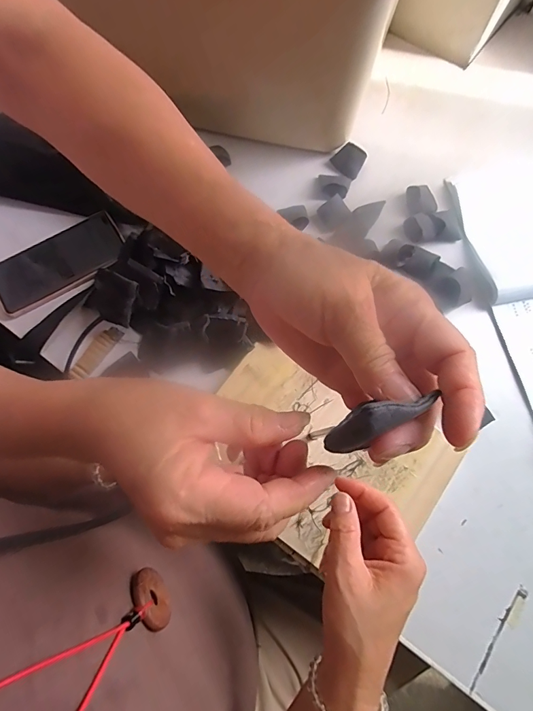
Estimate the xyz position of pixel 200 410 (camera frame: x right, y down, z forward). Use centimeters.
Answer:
(-3.0, 2.5, 17.6)

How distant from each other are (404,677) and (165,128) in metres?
0.635

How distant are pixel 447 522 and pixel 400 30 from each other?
69.4 centimetres

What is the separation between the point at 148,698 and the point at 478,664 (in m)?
0.330

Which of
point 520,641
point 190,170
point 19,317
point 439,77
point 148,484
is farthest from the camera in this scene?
point 439,77

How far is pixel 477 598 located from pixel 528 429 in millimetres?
185

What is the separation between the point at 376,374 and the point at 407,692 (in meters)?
1.235

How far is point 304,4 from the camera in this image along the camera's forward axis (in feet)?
1.154

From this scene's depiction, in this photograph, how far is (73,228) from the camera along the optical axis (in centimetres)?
50.2

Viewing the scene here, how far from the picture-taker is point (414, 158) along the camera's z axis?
1.822ft

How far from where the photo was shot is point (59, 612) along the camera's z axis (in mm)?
202

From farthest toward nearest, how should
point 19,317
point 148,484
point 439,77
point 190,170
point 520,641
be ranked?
1. point 439,77
2. point 19,317
3. point 520,641
4. point 190,170
5. point 148,484

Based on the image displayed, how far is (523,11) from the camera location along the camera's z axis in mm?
627

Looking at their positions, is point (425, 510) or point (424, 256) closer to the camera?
point (425, 510)

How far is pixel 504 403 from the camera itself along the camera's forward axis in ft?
1.427

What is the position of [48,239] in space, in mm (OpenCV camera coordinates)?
(-282, -150, 499)

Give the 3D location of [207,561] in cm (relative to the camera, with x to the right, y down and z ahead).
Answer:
(-6.1, 21.0, 39.3)

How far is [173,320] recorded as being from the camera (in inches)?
17.28

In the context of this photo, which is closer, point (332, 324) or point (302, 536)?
point (332, 324)

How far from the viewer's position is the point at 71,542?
230 millimetres

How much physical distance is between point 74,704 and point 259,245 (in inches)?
9.45

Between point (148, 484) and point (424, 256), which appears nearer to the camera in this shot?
point (148, 484)

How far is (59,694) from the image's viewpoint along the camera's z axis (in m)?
0.183
